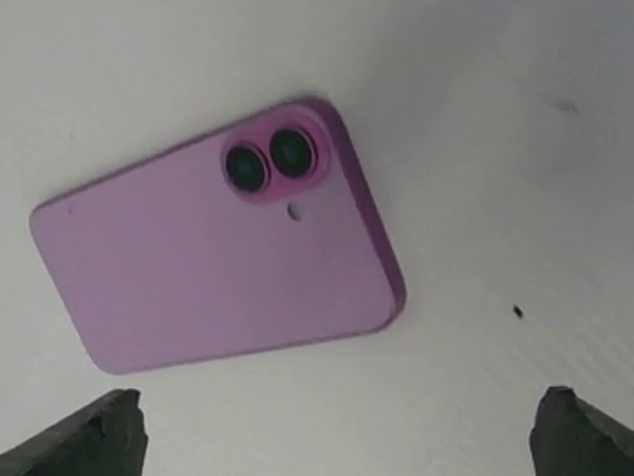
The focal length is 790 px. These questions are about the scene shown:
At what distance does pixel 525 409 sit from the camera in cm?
21.8

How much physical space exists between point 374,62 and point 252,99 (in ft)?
0.138

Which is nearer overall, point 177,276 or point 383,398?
point 383,398

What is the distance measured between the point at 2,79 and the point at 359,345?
15.8 centimetres

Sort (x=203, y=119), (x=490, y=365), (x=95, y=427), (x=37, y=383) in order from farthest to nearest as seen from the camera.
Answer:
(x=37, y=383), (x=203, y=119), (x=490, y=365), (x=95, y=427)

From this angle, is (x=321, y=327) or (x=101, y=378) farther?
(x=101, y=378)

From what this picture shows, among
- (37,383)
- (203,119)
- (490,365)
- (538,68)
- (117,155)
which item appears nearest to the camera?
(538,68)

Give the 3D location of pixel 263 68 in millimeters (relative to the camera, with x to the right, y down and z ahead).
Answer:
(-15, -47, 225)

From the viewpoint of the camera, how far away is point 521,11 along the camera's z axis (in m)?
0.181

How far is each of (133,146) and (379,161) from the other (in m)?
0.092

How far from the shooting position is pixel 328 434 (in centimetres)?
26.4

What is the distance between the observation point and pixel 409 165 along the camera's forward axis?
0.212 m

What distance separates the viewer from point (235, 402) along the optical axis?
0.285m

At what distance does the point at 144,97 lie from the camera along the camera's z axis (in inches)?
9.97

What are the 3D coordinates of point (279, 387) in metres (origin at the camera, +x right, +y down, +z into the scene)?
(-0.013, 0.052, 0.269)

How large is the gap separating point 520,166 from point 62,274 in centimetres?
18.7

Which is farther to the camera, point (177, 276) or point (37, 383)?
point (37, 383)

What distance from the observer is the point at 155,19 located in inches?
9.40

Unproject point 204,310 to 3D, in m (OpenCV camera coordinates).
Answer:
(-0.038, 0.025, 0.272)

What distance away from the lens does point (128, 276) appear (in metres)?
0.285

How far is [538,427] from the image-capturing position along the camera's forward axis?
0.143 meters

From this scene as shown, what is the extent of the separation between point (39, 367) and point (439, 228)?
0.699 ft

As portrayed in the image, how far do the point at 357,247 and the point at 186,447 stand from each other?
0.134 m
